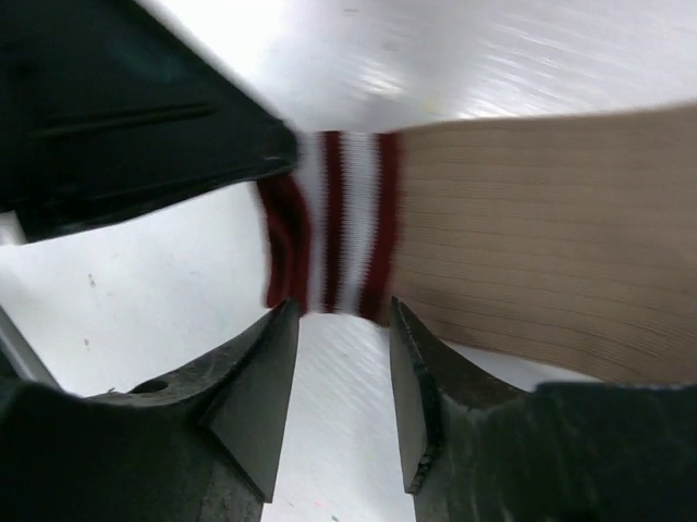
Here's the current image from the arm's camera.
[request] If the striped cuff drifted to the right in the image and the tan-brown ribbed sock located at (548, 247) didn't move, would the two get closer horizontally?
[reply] yes
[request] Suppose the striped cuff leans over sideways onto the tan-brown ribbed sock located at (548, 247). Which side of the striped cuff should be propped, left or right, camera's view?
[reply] right
